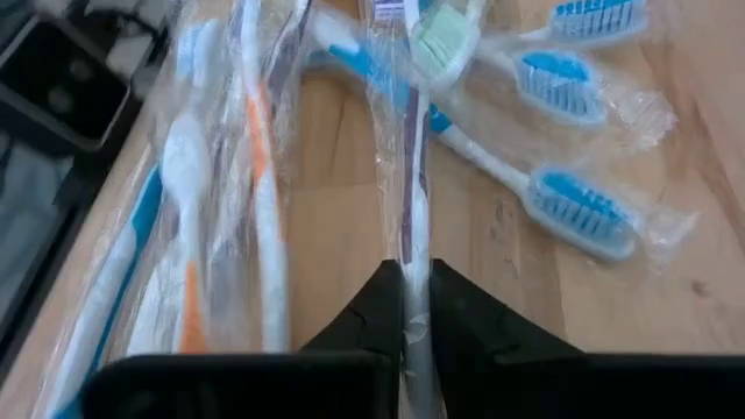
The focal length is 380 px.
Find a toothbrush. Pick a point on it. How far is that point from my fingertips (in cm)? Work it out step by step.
Where the fingertips would meet: at (410, 274), depth ≈ 10.9 cm
Toothbrush: at (94, 325), depth ≈ 12.1 cm
Forward = object depth - fingertip depth = 12.1 - 10.9 = 1.2 cm
Right of the fingertips ≈ -10.1 cm
Down from the fingertips ≈ 1.9 cm
Total distance = √(forward² + right² + down²) = √(1.2² + (-10.1)² + 1.9²) = 10.3 cm
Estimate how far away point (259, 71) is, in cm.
12.9
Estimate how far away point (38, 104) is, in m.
0.15
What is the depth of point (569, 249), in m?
0.10
